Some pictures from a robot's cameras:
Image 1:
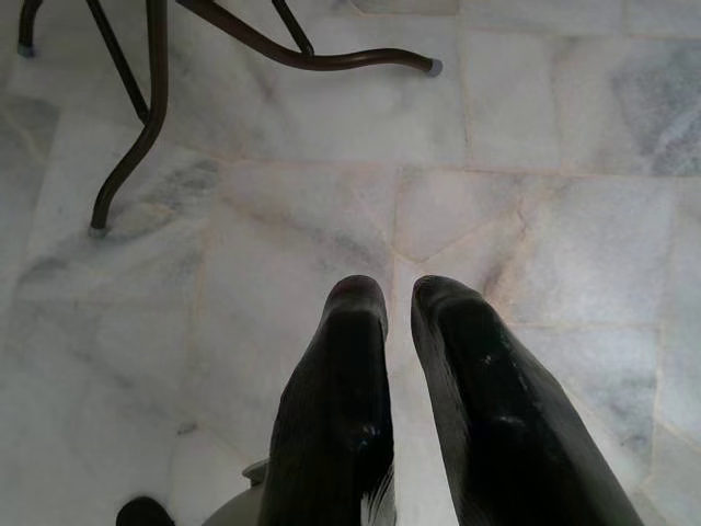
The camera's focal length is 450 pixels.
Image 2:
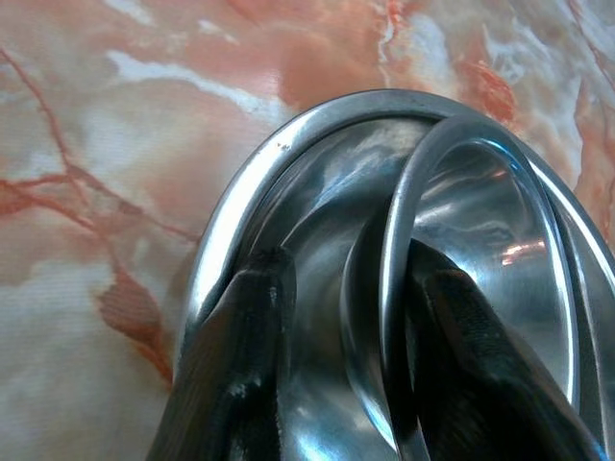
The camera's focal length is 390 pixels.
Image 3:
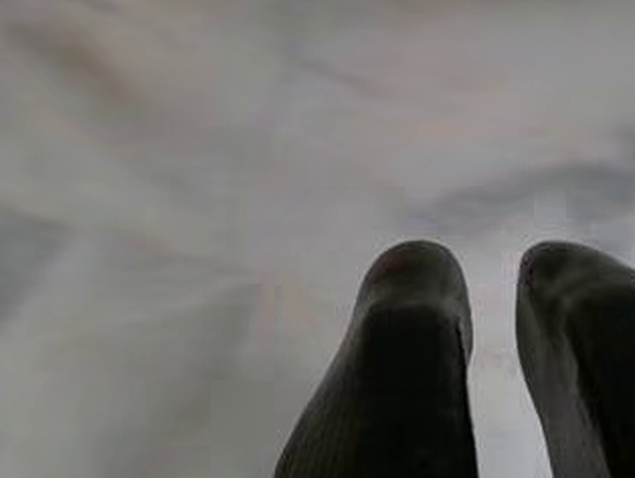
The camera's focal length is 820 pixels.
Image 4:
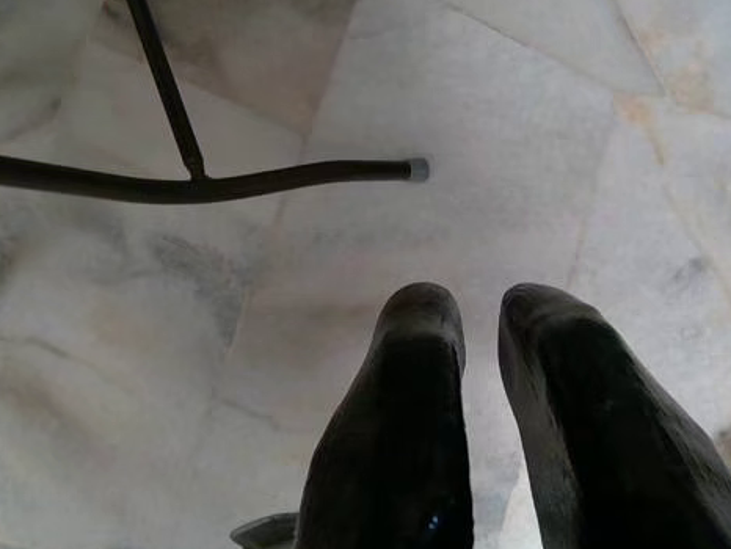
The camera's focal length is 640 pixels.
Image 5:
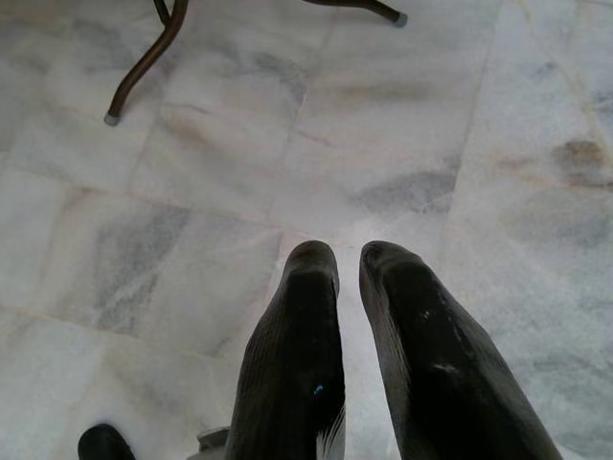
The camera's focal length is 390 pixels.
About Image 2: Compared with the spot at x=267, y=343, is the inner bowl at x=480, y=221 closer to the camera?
nope
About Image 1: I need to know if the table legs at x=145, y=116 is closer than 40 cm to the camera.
nope
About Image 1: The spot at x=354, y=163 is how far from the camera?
It's about 74.5 cm away.
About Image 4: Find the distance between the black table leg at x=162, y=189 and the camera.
Depth: 56.9 cm.
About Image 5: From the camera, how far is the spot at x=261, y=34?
Looks like 86.0 cm.
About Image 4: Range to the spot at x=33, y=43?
That's 88.5 cm.
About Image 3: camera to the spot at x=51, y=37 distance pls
Roughly 82.2 cm.
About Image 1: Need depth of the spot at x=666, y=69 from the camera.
The camera is 74.9 cm from the spot at x=666, y=69.
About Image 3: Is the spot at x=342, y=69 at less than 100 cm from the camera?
yep
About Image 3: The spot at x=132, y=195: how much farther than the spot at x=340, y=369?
Looks like 70.6 cm.
